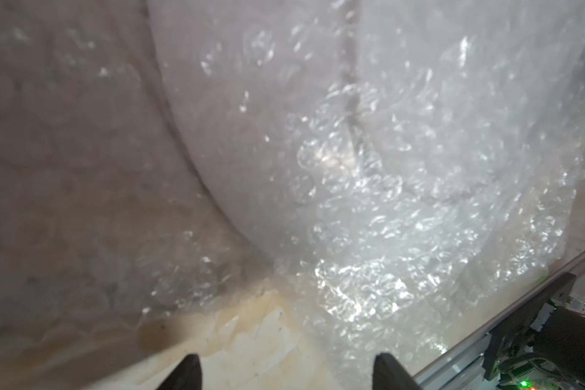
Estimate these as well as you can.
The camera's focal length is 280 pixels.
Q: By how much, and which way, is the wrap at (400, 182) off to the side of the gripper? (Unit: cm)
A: right by 4
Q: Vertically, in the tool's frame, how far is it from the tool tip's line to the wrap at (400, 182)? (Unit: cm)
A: up by 5
